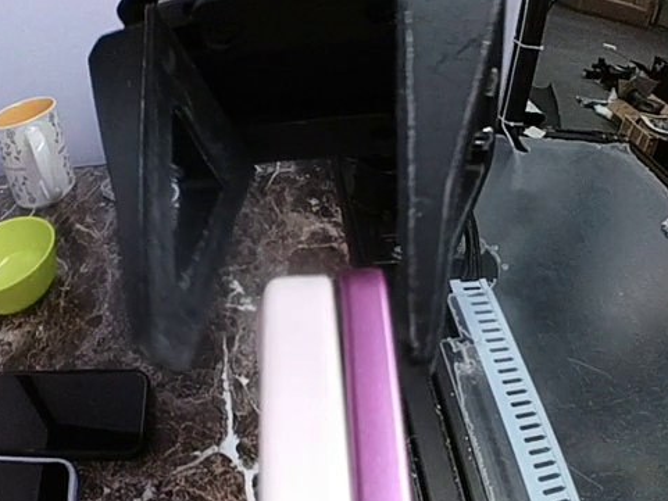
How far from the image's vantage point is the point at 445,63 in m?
0.083

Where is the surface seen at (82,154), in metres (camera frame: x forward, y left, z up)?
(0.665, 0.391, 0.152)

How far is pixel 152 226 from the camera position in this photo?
0.092 metres

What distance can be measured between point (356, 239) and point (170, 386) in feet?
0.780

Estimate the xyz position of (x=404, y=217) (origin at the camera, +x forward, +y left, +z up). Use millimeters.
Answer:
(83, -12, 6)

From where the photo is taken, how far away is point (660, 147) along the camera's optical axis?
93.81 inches

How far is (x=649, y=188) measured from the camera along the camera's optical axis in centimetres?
62.5

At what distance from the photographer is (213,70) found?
0.121 metres

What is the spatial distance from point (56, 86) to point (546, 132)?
2.541ft

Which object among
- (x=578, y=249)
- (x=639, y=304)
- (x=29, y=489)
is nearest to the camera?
(x=29, y=489)

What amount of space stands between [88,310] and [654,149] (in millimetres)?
3014

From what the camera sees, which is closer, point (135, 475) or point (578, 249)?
point (135, 475)

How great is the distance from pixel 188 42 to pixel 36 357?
354 millimetres

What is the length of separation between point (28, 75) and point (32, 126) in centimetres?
20.1

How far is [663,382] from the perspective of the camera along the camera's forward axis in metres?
0.350

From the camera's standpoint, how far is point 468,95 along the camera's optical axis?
8.2cm

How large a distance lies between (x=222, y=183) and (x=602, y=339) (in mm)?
395

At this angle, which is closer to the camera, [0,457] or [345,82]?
[345,82]

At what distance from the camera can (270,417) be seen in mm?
62

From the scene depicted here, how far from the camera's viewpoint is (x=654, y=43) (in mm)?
4435

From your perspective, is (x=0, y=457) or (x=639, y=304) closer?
(x=0, y=457)

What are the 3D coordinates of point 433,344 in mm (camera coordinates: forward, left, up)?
(81, -18, -16)

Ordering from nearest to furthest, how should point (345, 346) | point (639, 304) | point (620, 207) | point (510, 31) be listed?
point (345, 346), point (639, 304), point (620, 207), point (510, 31)
